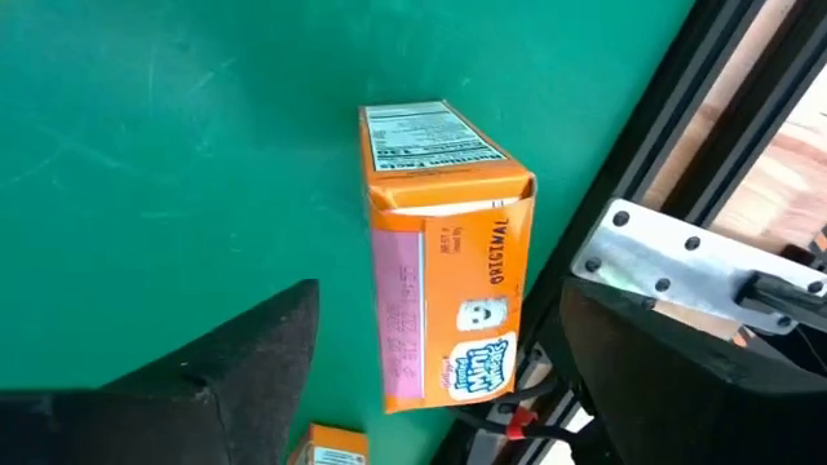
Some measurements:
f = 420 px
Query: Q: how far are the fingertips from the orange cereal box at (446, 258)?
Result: I estimate 0.014 meters.
